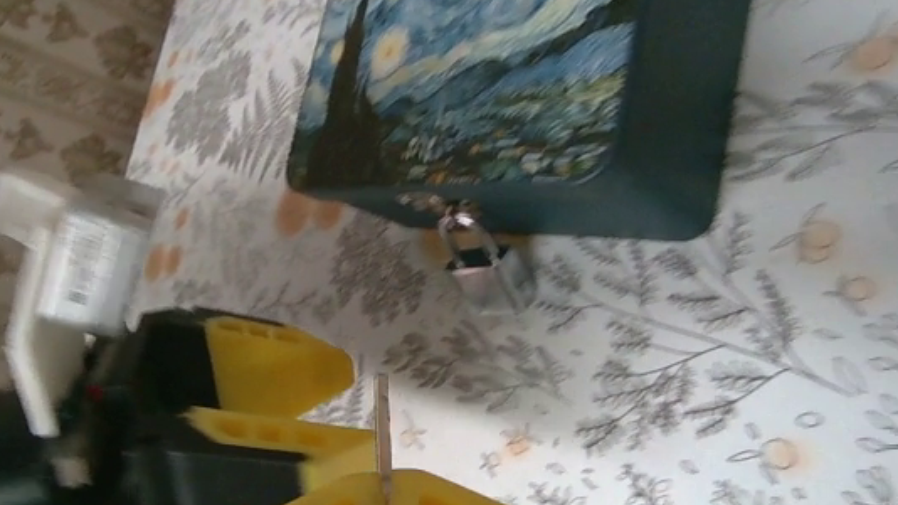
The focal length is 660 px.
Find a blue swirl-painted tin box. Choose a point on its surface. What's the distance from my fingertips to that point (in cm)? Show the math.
Where the fingertips would meet: pixel (384, 504), depth ~ 9.3 cm
Blue swirl-painted tin box: pixel (530, 44), depth ~ 21.5 cm
Ahead = object depth - fingertip depth = 21.5 - 9.3 = 12.2 cm
Right of the fingertips ~ 4.9 cm
Down from the fingertips ~ -10.4 cm
Distance = sqrt(ahead**2 + right**2 + down**2) = sqrt(12.2**2 + 4.9**2 + (-10.4)**2) = 16.8 cm
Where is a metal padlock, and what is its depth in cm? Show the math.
Pixel: (493, 275)
Opposite edges: (440, 224), (524, 308)
Span in pixels = sqrt((524 - 440)**2 + (308 - 224)**2) = 119 px
Actual span ~ 5.1 cm
Depth = focal length * actual span / span in pixels = 660 * 5.1 / 119 = 28.3 cm
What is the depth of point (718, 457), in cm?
21.1
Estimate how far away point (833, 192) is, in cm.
20.5
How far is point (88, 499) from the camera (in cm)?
18.6
